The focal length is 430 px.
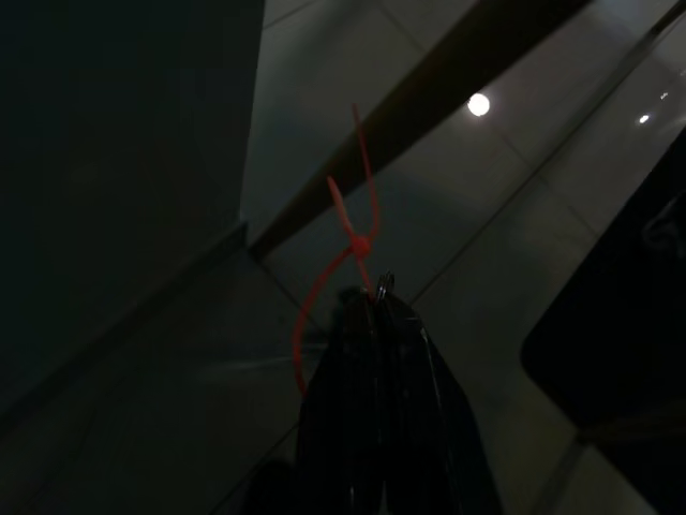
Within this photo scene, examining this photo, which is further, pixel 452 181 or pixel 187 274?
pixel 452 181

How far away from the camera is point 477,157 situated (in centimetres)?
89.3

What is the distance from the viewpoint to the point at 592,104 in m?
1.03

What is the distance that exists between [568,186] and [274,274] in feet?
2.20

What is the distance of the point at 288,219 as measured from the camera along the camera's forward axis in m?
0.57

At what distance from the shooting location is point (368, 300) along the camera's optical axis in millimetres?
104

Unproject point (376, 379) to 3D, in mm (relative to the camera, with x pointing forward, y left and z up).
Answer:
(81, -6, -22)

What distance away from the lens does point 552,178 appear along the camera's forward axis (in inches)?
36.61

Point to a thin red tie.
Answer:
(355, 241)

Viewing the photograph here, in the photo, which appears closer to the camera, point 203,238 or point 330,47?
point 203,238

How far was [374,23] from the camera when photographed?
0.92 meters

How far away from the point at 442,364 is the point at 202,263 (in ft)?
1.90

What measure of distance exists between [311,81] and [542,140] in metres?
0.53

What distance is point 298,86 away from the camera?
32.56 inches

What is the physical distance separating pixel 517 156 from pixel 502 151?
0.119 ft

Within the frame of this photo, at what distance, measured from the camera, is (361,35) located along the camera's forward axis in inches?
35.45

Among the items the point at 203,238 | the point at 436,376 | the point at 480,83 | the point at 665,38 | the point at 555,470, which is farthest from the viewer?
the point at 665,38

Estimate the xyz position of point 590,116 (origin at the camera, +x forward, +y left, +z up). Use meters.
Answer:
(1.014, -0.583, 0.341)
